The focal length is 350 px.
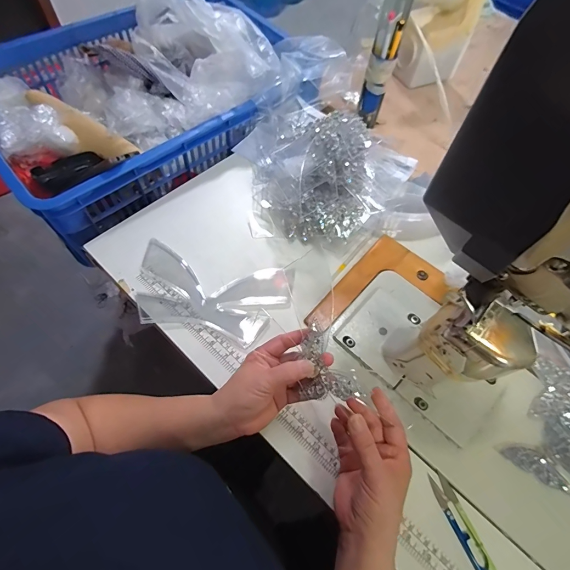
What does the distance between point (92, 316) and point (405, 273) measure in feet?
3.783

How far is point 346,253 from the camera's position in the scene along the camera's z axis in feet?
1.805

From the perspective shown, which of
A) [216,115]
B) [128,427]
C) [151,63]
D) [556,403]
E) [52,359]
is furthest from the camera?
[52,359]

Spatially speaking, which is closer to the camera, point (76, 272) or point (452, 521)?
point (452, 521)

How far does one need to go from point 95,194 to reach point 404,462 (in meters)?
0.541

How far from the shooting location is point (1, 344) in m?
1.204

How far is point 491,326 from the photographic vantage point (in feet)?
0.962

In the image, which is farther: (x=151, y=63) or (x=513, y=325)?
(x=151, y=63)

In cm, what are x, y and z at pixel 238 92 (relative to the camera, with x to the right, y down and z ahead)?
(-8.3, -34.0, 61.7)

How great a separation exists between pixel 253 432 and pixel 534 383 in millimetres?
355

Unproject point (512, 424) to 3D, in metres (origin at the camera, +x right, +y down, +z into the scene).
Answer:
(0.276, 0.169, 0.423)

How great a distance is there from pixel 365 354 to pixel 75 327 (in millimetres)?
1171

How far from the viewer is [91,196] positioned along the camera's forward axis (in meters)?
0.519

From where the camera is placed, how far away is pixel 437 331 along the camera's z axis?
32.0 cm

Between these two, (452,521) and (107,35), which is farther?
(107,35)

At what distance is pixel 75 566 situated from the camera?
0.626 feet

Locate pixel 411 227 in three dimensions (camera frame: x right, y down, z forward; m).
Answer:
(0.202, -0.092, 0.561)

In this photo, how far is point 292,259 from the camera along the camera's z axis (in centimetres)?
53.5

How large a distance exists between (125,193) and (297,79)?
36.5 cm

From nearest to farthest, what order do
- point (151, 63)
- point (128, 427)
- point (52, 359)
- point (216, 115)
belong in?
1. point (128, 427)
2. point (216, 115)
3. point (151, 63)
4. point (52, 359)

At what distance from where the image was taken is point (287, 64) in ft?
2.006

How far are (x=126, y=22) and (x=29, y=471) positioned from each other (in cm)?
87.0

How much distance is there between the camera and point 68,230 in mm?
543
